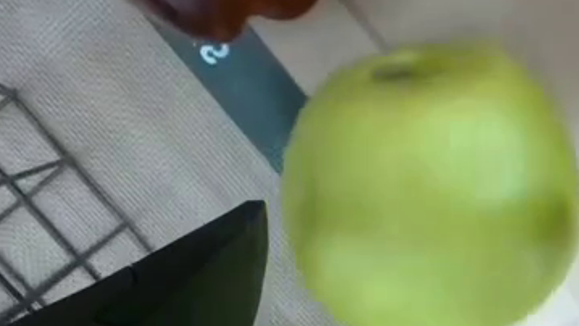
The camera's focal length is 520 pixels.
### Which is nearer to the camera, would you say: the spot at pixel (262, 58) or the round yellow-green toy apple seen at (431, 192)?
the round yellow-green toy apple seen at (431, 192)

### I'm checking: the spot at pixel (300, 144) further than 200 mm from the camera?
nope

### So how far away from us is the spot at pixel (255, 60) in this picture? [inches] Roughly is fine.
7 in

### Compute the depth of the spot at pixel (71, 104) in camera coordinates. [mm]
188 mm

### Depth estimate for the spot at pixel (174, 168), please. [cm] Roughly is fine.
19 cm

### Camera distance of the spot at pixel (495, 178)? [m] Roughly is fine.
0.10 m

